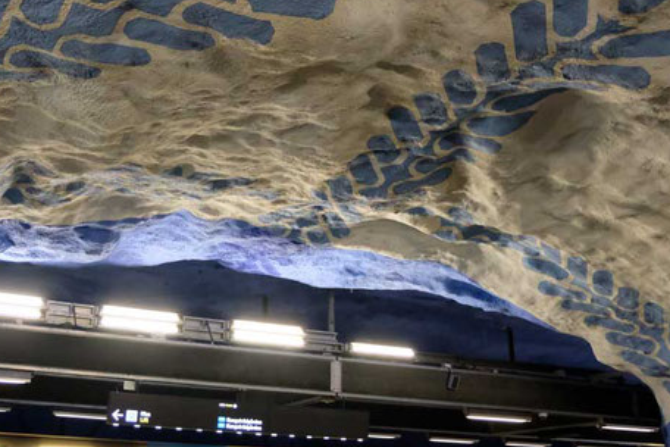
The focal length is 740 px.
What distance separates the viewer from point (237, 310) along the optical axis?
11227 mm

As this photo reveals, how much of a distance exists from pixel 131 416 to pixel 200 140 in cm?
587

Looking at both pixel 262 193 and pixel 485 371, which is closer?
pixel 262 193

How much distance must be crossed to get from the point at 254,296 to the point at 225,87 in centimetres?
678

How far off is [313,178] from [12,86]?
8.12ft

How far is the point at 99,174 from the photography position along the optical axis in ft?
18.4

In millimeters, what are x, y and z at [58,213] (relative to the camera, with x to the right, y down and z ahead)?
(-2401, -89, 6214)

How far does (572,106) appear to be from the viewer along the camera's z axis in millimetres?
5332

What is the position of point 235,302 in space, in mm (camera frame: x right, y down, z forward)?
(-1506, 1190, 11066)

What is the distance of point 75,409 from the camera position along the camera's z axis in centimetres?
1157

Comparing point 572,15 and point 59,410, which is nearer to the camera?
point 572,15

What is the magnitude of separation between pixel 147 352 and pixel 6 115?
5.50 metres

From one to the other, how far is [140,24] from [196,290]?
283 inches

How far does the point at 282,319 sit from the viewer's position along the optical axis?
450 inches

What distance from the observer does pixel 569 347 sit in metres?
13.2

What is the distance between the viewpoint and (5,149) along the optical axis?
15.7 ft

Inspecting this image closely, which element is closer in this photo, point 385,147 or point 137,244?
point 385,147

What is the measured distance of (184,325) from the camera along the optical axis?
387 inches

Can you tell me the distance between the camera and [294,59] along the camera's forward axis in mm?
4302

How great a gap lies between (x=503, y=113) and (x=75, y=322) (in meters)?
6.21

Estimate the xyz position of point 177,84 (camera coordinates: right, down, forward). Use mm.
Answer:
(-952, -831, 4437)

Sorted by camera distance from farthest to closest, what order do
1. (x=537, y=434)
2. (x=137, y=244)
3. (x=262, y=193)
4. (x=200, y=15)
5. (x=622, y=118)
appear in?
(x=537, y=434) → (x=137, y=244) → (x=262, y=193) → (x=622, y=118) → (x=200, y=15)

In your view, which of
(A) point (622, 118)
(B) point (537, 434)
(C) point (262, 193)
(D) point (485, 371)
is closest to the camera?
(A) point (622, 118)
